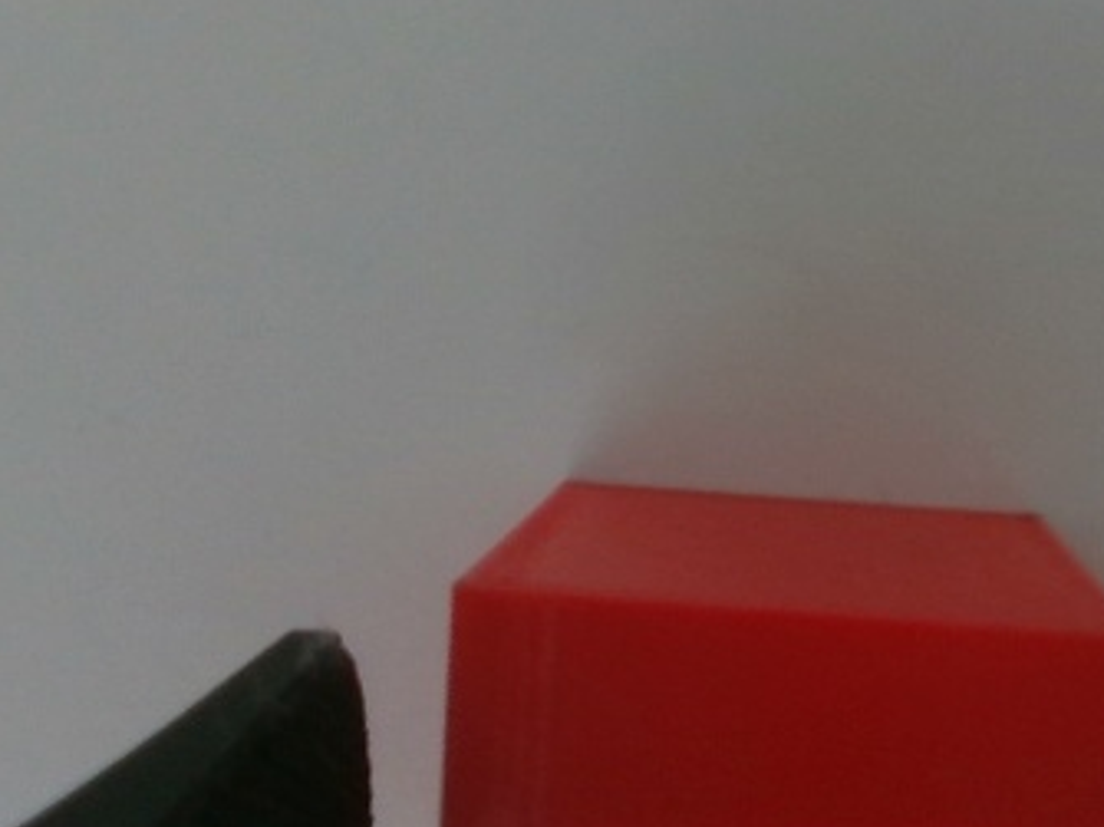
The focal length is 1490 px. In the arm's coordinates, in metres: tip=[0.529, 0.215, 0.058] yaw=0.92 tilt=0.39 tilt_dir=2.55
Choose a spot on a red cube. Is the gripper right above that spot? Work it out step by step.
Red cube: pixel (792, 696)
Going straight down, the gripper lands at: (802, 759)
Gap right in the picture ≈ 0.000 m
Gap up in the picture ≈ 0.007 m
Picture right, in the arm's axes = (cos(yaw), sin(yaw)) = (cos(0.92), sin(0.92)) = (0.606, 0.796)
Picture up, in the arm's axes = (-sin(yaw), cos(yaw)) = (-0.796, 0.606)
Move = gap right × picture right + gap up × picture up = 0.000 × (0.606, 0.796) + 0.007 × (-0.796, 0.606) = (-0.006, 0.004) m
Target = tip + move = (0.529, 0.215) + (-0.006, 0.004) = (0.523, 0.219) m
Distance to move = √((-0.006)² + 0.004²) = 0.007 m
Lined up (within 0.02 m)? 0.007 < 0.02, so yes
